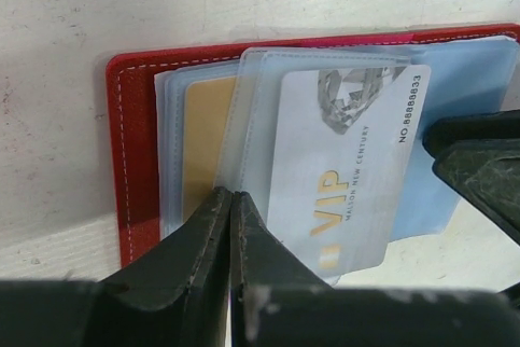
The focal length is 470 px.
Q1. Tapping the gold card @ (209, 94) on its left side as the camera sees it: will that move the gold card @ (209, 94) away from the white VIP card @ (348, 108)?
A1. no

Q2. Suppose the robot picks up the gold card @ (209, 94), then the white VIP card @ (348, 108). Which way does its hand move between the picks, left or right?
A2. right

